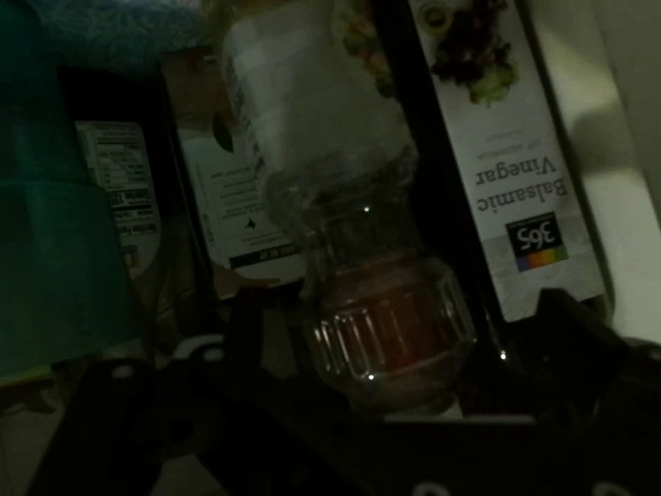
The point at (511, 456) or the point at (311, 202), which one's closer?
point at (511, 456)
Depth to the balsamic vinegar box seen at (498, 166), please. Report lengths in centimetres.
20.5
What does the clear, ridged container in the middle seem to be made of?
It seems to be made of clear glass or plastic.
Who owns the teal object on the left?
I can't tell from the photo who owns it.
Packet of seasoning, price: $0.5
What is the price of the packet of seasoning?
$0.5
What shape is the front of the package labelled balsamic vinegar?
A long rectangle
